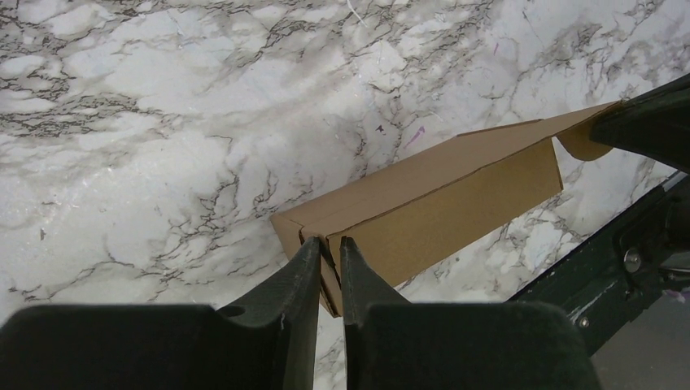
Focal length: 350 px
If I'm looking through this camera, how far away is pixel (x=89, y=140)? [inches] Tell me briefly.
Estimated at 8.6 inches.

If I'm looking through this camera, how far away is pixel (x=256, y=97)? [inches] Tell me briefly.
Estimated at 10.0 inches.

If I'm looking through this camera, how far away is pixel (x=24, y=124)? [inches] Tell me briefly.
Estimated at 8.1 inches.

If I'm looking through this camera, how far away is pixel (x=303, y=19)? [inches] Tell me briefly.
Estimated at 10.3 inches.

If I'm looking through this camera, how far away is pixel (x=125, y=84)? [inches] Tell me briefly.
Estimated at 8.8 inches.

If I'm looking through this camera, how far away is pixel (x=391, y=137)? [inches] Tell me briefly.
Estimated at 11.6 inches.

